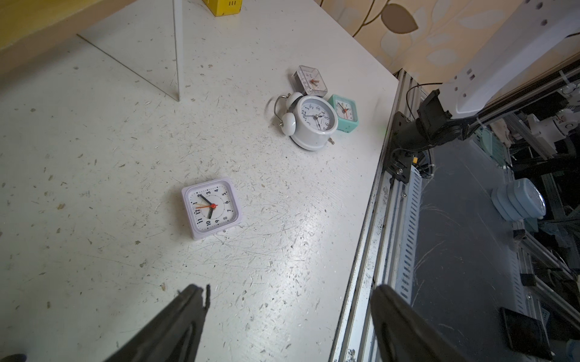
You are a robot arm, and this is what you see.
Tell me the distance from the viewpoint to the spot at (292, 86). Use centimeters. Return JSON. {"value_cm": 41.4}
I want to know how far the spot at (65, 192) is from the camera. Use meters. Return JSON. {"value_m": 0.213}
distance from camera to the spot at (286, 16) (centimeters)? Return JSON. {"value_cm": 48.3}
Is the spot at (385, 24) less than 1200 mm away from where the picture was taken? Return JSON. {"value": true}
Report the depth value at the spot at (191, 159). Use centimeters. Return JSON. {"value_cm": 28.1}
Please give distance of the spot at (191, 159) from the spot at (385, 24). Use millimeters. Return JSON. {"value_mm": 668}
